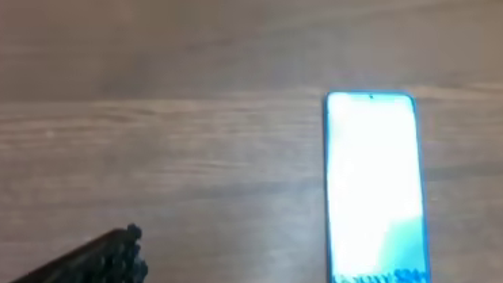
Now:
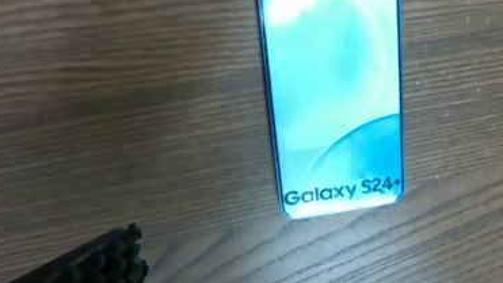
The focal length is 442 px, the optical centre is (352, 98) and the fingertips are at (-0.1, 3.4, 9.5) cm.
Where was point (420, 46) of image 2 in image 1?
[435, 171]
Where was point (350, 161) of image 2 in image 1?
[385, 253]
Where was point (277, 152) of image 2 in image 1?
[329, 240]
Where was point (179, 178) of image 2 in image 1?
[254, 257]
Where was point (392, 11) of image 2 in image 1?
[414, 145]
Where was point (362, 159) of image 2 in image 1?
[395, 252]
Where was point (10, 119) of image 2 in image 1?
[150, 196]
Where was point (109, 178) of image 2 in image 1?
[204, 250]
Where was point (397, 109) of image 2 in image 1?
[421, 215]
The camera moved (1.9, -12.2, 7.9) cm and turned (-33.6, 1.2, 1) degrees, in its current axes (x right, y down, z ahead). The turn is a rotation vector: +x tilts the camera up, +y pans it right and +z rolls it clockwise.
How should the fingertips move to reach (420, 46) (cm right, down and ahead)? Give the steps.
Match in image 1: (435, 171)
Lens distortion: small
Corrected for the turn = (435, 171) rotated by (33.6, -1.2, -1) degrees = (431, -102)
Shift in y = -102 - 46 = -148 px
Pixels from centre = -102 - 98 = -200 px
Depth = (focal length × move down - pixels from centre × move ahead) / shift = (442 × (-12.2) - (-200) × 7.9) / (-148) = (-5392.4 - (-1580)) / (-148) = -3812.4 / (-148) = 25.8 cm
Right of the camera = (x - centre x) × depth / focal length = (420 - 352) × 25.8 / 442 = 4.0 cm
Down from the camera = (y - centre y) × depth / focal length = (46 - 98) × 25.8 / 442 = -3.0 cm
Offset = (right, down, depth) - fingertips = (4.0, -3.0, 25.8) - (-0.1, 3.4, 9.5) = (4.1, -6.4, 16.3) cm
Between the fingers? no
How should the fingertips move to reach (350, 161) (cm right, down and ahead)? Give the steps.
Match in image 1: (385, 253)
Lens distortion: small
Corrected for the turn = (385, 253) rotated by (33.6, -1.2, -1) degrees = (375, -15)
Shift in y = -15 - 161 = -176 px
Pixels from centre = -15 - 98 = -113 px
Depth = (focal length × move down - pixels from centre × move ahead) / shift = (442 × (-12.2) - (-113) × 7.9) / (-176) = (-5392.4 - (-892.7)) / (-176) = -4499.7 / (-176) = 25.6 cm
Right of the camera = (x - centre x) × depth / focal length = (350 - 352) × 25.6 / 442 = -0.1 cm
Down from the camera = (y - centre y) × depth / focal length = (161 - 98) × 25.6 / 442 = 3.6 cm
Offset = (right, down, depth) - fingertips = (-0.1, 3.6, 25.6) - (-0.1, 3.4, 9.5) = (0.0, 0.2, 16.1) cm
Between the fingers? no
